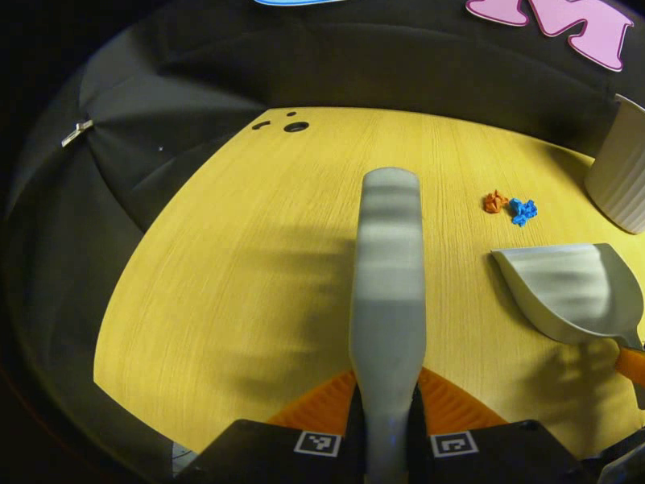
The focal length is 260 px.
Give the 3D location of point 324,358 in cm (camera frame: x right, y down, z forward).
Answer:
(-0.3, 11.6, 20.7)

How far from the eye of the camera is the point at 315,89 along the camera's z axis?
496mm

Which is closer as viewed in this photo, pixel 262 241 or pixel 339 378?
pixel 339 378

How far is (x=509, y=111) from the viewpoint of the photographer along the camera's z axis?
1.255 ft

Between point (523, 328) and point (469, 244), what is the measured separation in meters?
0.130

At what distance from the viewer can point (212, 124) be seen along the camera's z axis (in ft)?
1.901

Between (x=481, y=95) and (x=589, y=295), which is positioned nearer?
(x=589, y=295)

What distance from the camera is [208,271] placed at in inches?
11.29

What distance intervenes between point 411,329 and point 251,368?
173mm

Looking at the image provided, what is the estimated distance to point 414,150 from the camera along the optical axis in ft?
1.335

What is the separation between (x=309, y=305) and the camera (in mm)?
244

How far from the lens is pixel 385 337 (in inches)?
4.12

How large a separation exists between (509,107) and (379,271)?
561 mm

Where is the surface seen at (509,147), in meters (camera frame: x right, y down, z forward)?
(0.375, -0.237, 0.402)

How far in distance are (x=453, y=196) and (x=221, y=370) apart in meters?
0.375

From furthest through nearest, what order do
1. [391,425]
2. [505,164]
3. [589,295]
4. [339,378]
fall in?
1. [505,164]
2. [589,295]
3. [339,378]
4. [391,425]

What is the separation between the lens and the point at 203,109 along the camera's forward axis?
1.753 ft

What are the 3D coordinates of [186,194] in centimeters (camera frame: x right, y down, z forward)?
(-24.2, -9.3, 39.9)

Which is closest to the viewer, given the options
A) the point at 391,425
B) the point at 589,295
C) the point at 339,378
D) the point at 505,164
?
the point at 391,425

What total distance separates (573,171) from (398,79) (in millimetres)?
453

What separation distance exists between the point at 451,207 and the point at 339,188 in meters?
0.159

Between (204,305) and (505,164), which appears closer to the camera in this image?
(204,305)

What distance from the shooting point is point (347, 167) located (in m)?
0.389
